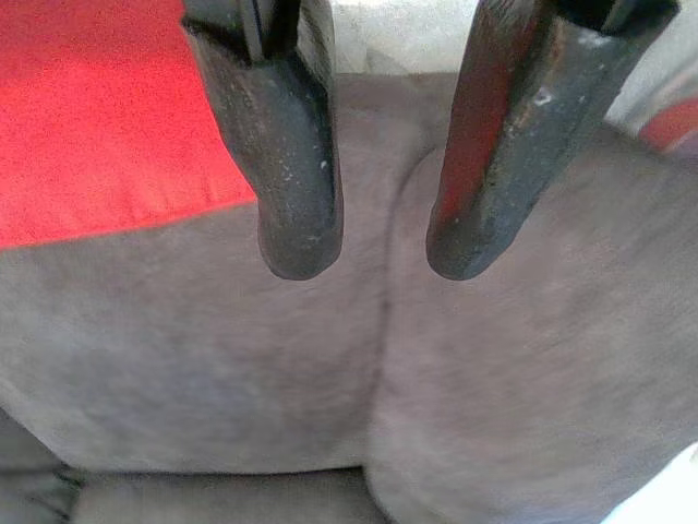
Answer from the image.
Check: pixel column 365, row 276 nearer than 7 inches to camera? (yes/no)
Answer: No
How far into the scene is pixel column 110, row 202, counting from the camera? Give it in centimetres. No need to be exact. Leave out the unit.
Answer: 36
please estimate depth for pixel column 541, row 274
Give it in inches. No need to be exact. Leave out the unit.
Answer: 11
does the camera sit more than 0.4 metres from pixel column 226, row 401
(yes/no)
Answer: Yes
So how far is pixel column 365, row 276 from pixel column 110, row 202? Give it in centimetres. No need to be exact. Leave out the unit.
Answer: 23
